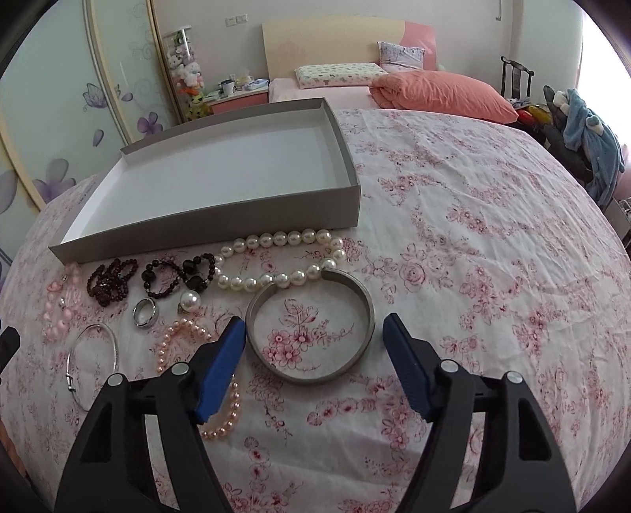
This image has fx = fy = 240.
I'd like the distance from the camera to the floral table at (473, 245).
Approximately 14.8 centimeters
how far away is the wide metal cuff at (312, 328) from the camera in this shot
Approximately 12.4 centimeters
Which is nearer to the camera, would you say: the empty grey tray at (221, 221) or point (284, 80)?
The empty grey tray at (221, 221)
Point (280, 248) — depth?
Approximately 15.9 centimeters
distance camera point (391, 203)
Approximately 17.9 centimeters
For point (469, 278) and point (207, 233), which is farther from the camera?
Point (207, 233)
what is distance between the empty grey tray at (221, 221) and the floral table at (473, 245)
Approximately 17.4 centimeters
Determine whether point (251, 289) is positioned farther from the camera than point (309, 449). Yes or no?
Yes
